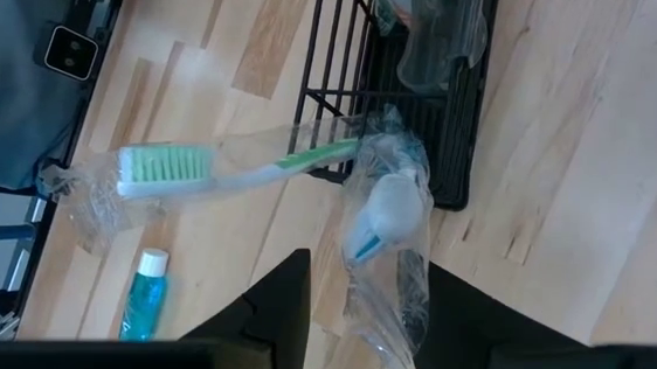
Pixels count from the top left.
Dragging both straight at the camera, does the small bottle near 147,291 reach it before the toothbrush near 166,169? no
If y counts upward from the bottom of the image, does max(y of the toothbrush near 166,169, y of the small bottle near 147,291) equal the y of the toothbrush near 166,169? yes
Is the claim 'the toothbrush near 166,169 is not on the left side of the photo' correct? no
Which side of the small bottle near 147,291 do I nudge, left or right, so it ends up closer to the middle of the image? left
